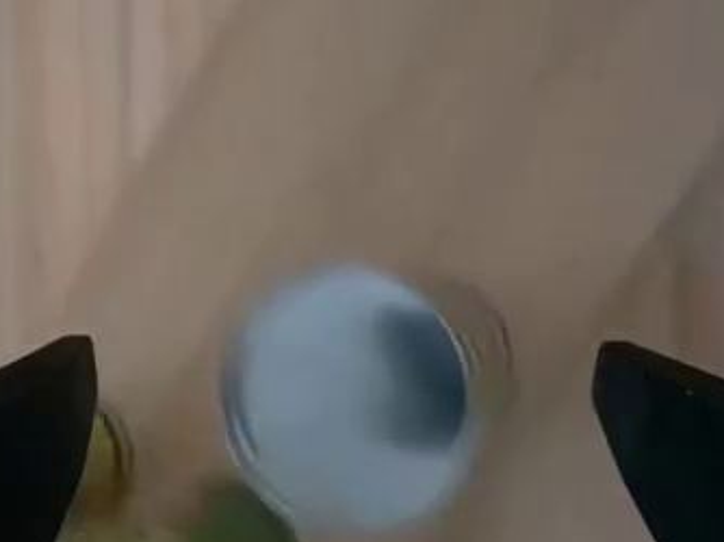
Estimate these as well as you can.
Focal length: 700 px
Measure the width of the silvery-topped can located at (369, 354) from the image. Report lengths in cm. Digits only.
6.5
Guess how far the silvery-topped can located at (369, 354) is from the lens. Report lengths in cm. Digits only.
17.8
